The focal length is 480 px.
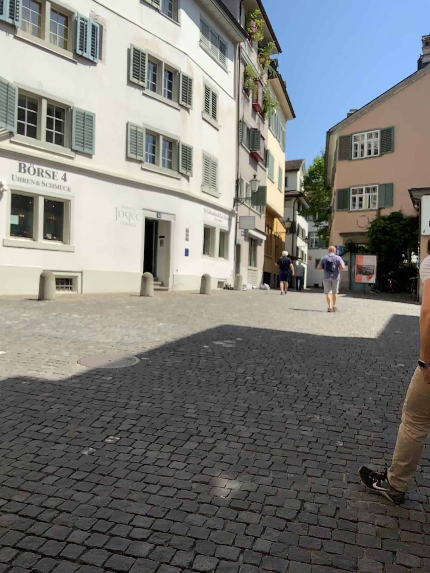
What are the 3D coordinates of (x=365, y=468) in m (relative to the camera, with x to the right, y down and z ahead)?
(0.94, 1.15, 3.02)

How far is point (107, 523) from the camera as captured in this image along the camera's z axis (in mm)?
2457

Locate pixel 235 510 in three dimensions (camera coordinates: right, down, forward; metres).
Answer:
(0.10, 1.23, 2.61)

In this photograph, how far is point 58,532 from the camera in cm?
237

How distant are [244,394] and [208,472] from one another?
5.61ft

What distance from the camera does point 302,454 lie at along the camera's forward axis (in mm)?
3336

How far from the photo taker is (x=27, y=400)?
14.3 ft

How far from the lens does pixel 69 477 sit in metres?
2.93

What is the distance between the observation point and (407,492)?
275cm

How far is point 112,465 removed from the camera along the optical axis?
10.1 ft

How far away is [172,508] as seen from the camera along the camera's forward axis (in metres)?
2.62

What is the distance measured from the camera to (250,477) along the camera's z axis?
300 cm

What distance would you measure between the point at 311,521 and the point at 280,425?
138cm

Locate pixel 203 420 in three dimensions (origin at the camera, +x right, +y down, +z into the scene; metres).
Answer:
(-0.10, 1.12, 3.95)
